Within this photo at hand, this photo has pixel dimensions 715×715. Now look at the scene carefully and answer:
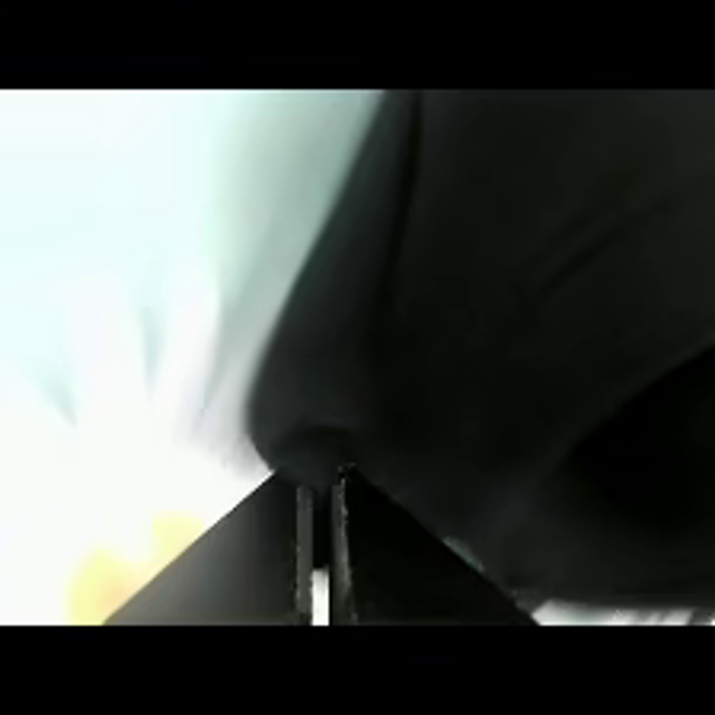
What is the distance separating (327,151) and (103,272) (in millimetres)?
58

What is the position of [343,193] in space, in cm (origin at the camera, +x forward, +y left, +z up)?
(17.6, -0.2, 4.1)

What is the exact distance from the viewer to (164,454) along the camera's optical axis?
173 millimetres

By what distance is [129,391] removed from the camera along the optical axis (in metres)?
0.16

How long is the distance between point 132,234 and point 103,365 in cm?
2.7

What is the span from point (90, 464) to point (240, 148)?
71 mm

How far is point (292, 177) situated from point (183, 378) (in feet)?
0.16

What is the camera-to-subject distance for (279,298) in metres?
0.18

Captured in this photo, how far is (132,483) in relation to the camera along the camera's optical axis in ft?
0.56

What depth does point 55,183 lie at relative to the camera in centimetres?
12.5

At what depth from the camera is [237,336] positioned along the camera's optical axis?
171mm

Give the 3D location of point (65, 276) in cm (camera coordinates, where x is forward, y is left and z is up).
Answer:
(13.3, 4.7, 1.6)

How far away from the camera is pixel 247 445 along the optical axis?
190 millimetres

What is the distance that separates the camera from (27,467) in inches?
5.84

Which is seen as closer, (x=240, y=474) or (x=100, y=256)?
(x=100, y=256)

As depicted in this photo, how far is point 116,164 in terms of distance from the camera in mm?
132

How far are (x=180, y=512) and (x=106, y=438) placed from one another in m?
0.03

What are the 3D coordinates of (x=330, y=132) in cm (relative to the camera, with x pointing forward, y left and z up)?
(16.6, 0.1, 5.1)

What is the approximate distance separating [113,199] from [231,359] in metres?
0.05
